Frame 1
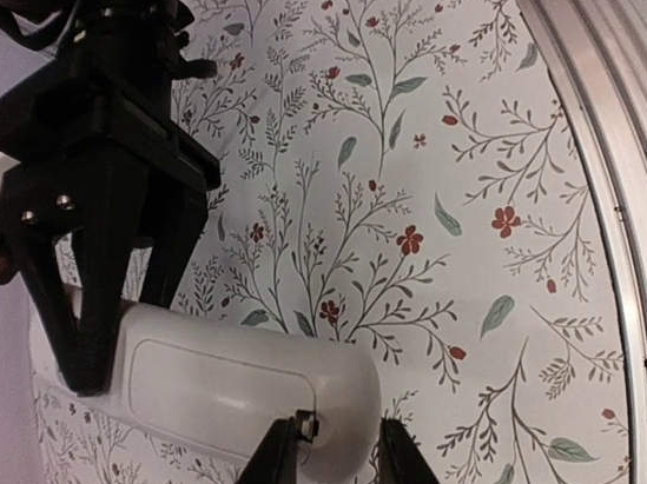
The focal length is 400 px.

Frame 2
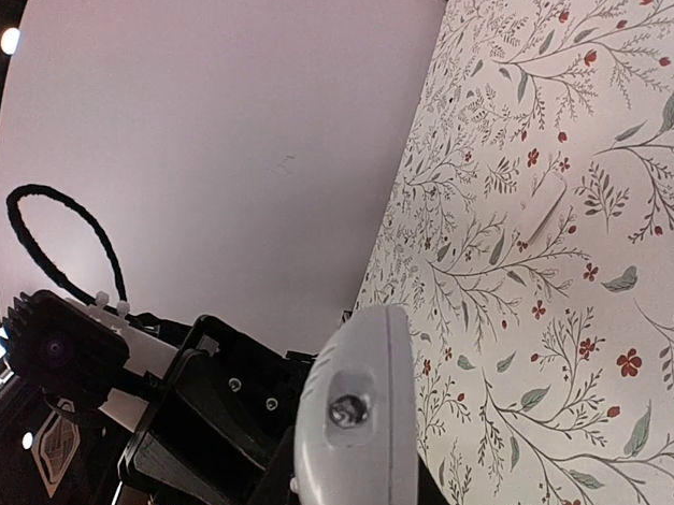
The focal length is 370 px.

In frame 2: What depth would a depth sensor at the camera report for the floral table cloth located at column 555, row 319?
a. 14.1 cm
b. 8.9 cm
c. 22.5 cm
c
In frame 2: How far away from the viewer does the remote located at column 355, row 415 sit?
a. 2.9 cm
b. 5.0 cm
b
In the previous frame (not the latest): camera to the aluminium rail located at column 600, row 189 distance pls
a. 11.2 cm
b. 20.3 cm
b
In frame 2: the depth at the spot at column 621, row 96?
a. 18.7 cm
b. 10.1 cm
a
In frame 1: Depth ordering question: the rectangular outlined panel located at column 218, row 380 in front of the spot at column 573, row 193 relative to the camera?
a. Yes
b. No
a
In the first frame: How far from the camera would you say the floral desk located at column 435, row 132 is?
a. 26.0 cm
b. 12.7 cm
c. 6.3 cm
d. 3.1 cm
a
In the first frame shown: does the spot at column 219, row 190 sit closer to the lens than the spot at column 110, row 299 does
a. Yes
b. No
b
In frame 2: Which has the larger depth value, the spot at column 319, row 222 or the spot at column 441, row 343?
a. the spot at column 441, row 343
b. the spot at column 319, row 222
b
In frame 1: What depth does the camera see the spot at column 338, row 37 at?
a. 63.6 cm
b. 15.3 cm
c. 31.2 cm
c
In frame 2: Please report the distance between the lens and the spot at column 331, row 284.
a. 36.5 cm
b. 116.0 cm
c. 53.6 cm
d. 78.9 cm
d
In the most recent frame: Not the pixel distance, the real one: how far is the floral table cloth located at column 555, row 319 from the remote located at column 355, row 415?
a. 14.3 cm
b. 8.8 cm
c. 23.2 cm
c
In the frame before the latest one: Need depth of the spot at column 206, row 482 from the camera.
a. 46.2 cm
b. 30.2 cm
b
